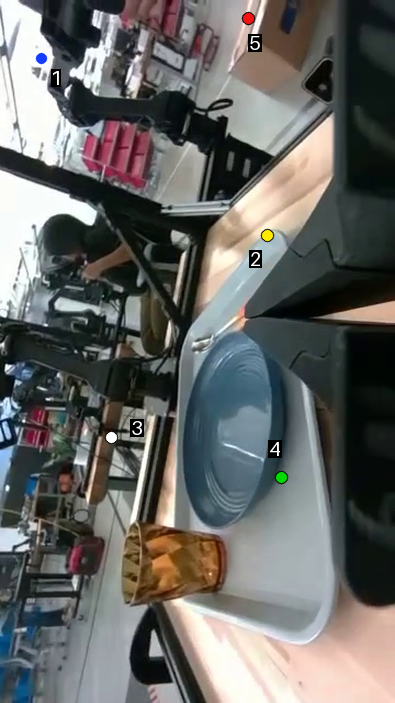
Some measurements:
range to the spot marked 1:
4.25 metres
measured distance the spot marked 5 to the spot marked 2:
3.09 metres
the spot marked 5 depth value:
2.57 metres
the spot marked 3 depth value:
1.73 metres
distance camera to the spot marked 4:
0.38 metres
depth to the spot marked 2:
0.48 metres
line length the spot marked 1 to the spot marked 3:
4.91 metres
